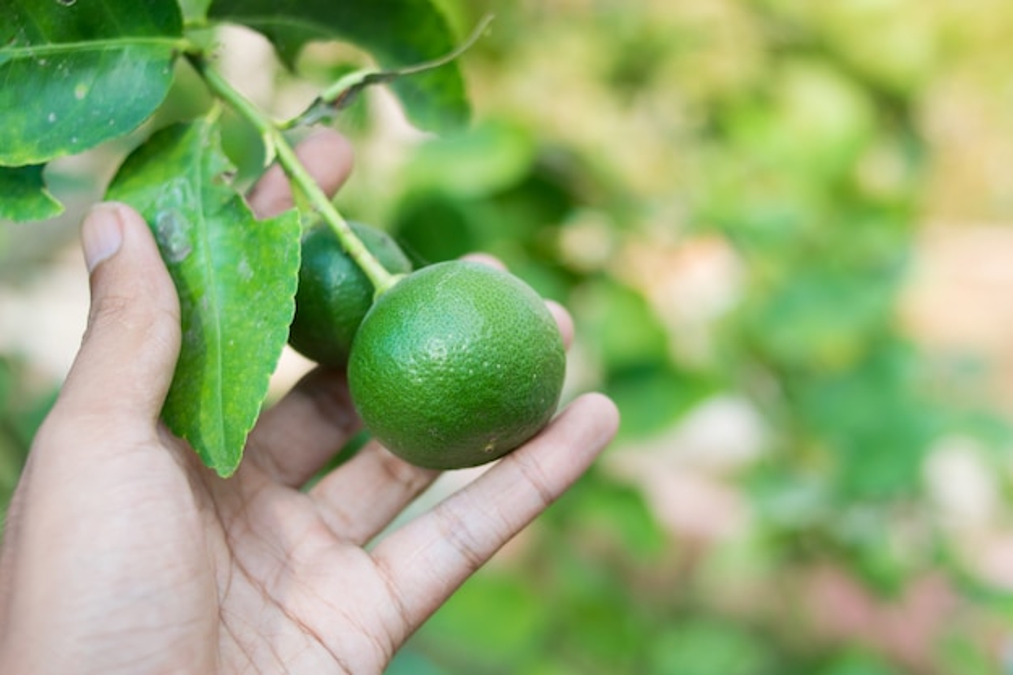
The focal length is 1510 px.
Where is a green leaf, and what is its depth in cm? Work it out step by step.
Location: (216, 284)
Opposite edges: (186, 125), (235, 468)
Size in the image = sqrt((235 - 186)^2 + (468 - 125)^2) = 346 px
True size: about 6.9 cm
Depth = focal length * true size / size in the image = 1510 * 6.9 / 346 = 30.1 cm
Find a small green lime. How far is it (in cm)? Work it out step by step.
Location: (457, 366)
Opposite edges: (356, 407), (555, 326)
Size in the image = sqrt((555 - 356)^2 + (407 - 326)^2) = 215 px
True size: about 4.3 cm
Depth = focal length * true size / size in the image = 1510 * 4.3 / 215 = 30.2 cm
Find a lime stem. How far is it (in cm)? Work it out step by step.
Location: (296, 174)
Opposite edges: (198, 55), (389, 287)
Size in the image = sqrt((389 - 198)^2 + (287 - 55)^2) = 301 px
True size: about 6.3 cm
Depth = focal length * true size / size in the image = 1510 * 6.3 / 301 = 31.6 cm
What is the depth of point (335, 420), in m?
0.385
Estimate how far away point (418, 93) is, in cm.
34.8
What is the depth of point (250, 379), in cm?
29.0
